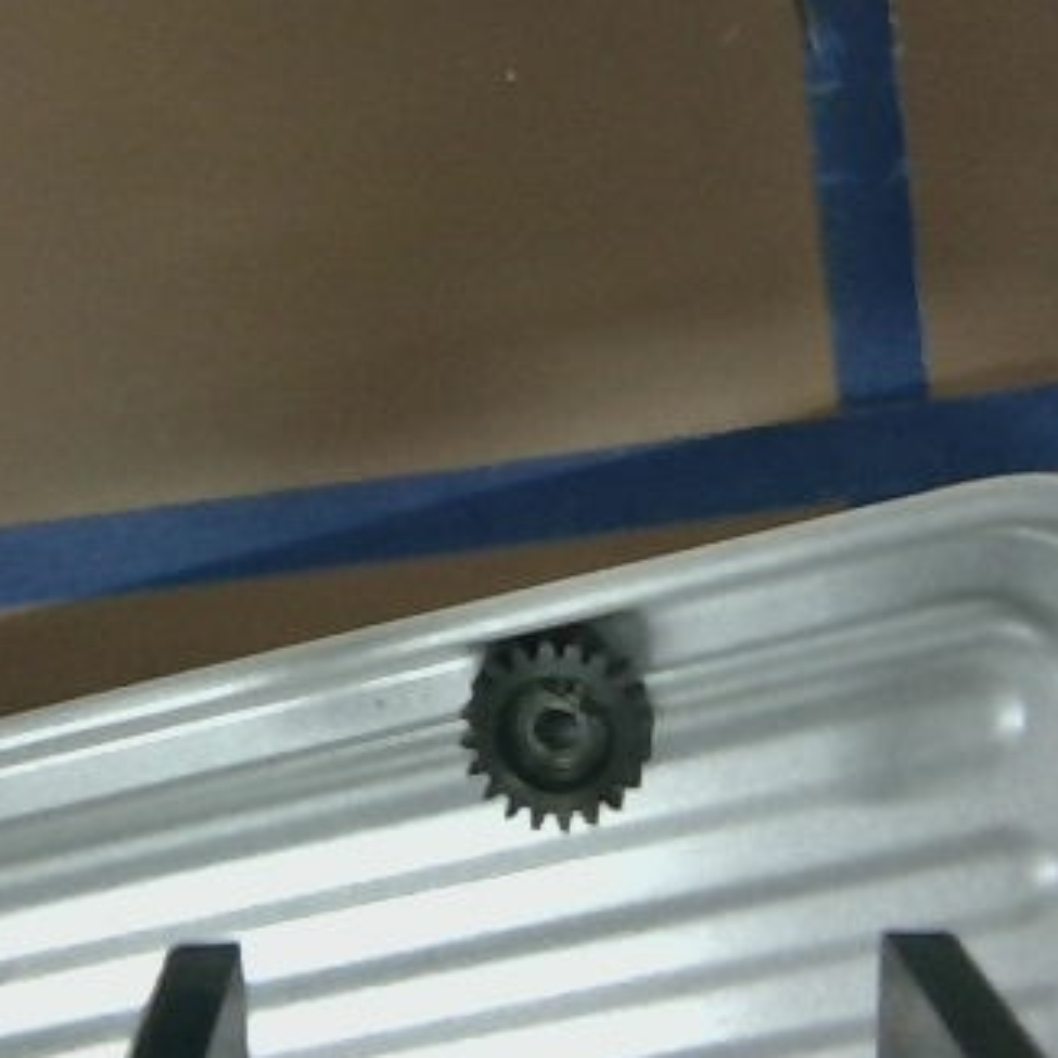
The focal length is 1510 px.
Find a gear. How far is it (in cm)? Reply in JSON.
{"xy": [558, 711], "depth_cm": 17.2}
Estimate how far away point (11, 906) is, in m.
0.19
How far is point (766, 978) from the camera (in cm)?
18.0
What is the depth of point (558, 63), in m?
0.17
